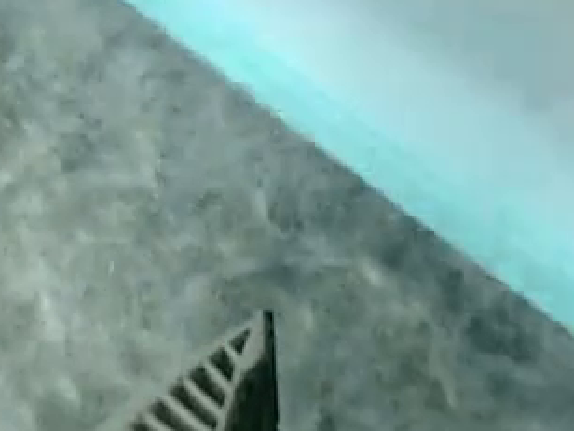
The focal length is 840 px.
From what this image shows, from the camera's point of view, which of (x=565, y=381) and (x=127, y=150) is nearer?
(x=565, y=381)

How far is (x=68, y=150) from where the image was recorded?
0.16 metres

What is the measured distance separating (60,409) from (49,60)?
0.210 feet

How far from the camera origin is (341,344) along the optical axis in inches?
5.67

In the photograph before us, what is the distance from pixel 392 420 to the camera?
0.14 meters

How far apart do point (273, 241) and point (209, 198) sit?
1.4 cm

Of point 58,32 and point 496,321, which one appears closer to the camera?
point 496,321

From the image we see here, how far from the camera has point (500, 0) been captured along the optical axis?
0.14 metres

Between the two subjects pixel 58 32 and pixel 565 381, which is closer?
pixel 565 381

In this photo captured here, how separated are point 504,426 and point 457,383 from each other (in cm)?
1.0

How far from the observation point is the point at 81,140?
0.522 ft

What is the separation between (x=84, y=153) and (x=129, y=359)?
3.8 centimetres

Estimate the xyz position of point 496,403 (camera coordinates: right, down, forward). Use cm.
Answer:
(3.5, 3.2, 13.8)

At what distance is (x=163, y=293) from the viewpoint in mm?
151

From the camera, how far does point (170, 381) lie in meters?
0.11

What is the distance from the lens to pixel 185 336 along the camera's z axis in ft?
0.49

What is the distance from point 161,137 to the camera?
15.7cm

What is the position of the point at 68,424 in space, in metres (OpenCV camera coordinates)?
(-0.037, 0.036, 0.149)

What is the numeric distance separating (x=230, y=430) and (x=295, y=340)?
0.138ft

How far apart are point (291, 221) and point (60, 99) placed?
0.162 feet

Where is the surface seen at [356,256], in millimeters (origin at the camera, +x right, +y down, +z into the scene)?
(12, 7, 146)
